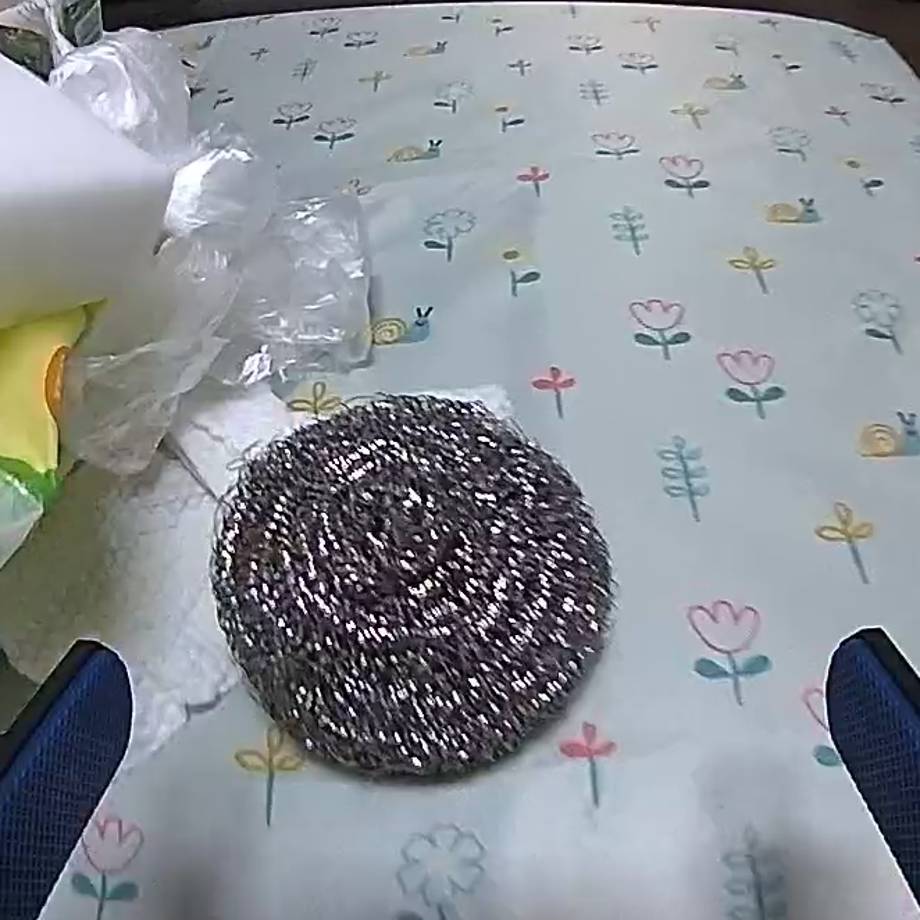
(1) Give your best guess for how wide the steel wool scourer is.
Solution: Approx. 7.3 cm.
(2) i need the depth for the white paper towel
Solution: Approx. 18.7 cm.
(3) Say how far the steel wool scourer seen at (410,574) is from the white paper towel seen at (146,588).
Solution: Approx. 7.7 cm.
(4) If I'm looking through this camera, how far away is the steel wool scourer?
Solution: Approx. 14.9 cm.
